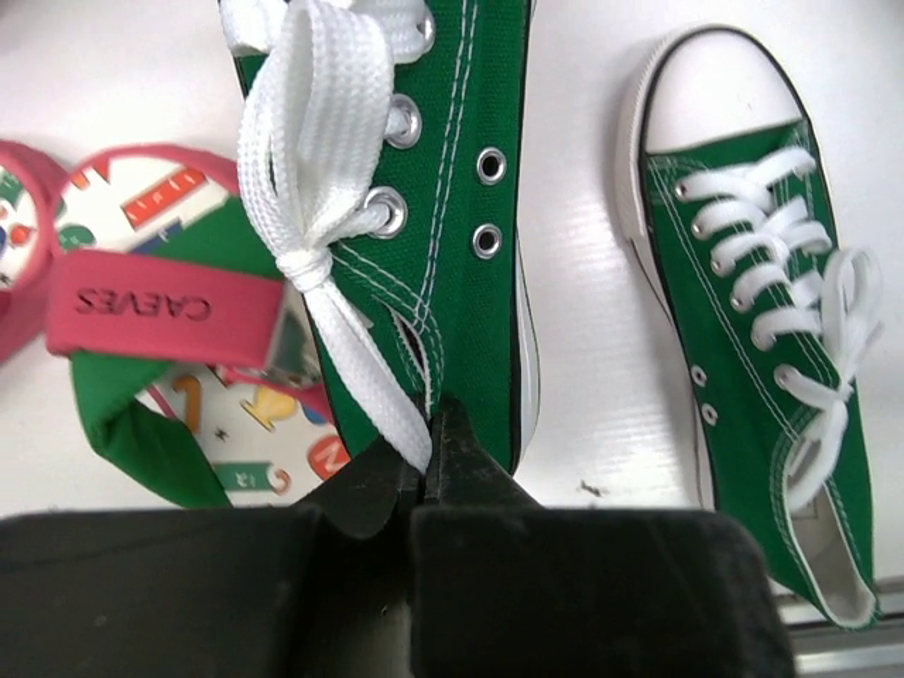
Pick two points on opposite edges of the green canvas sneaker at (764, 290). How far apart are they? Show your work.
Physical span ≈ 24.8 cm
Opposite edges: (679, 34), (874, 619)
Span in the image = √((874 − 679)² + (619 − 34)²) = 617 px
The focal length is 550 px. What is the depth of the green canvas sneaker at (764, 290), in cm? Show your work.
Distance from the camera = focal length × physical span ÷ span in the image = 550 × 24.8 ÷ 617 = 22.1 cm
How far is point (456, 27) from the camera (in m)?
0.111
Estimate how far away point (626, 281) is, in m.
0.282
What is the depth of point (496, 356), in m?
0.141
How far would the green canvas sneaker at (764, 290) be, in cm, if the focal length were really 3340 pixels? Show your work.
Distance from the camera = focal length × physical span ÷ span in the image = 3340 × 24.8 ÷ 617 = 134.2 cm
